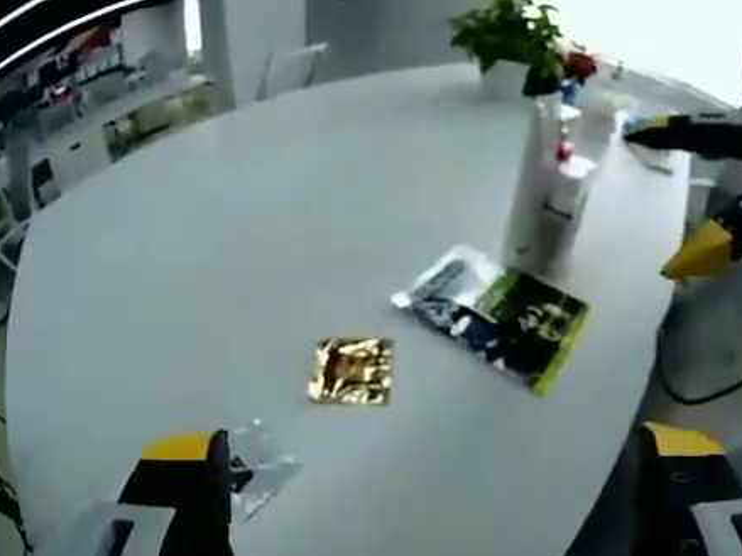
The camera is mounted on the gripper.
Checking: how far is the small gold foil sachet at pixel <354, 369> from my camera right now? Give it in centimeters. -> 27.9cm.
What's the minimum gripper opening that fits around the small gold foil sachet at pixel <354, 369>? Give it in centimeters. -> 6.4cm.
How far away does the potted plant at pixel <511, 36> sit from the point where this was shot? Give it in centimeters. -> 80.8cm.
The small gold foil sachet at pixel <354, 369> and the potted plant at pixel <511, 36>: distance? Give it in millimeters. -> 968mm.
